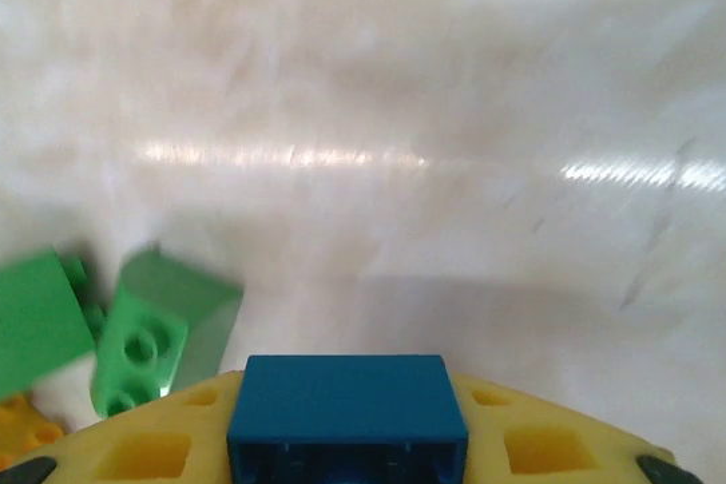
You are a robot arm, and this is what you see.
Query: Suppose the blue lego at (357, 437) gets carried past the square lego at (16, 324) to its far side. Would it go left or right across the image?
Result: left
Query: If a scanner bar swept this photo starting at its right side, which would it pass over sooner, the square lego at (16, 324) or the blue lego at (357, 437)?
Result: the blue lego
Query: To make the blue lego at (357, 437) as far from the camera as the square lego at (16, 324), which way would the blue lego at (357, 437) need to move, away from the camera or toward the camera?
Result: away from the camera
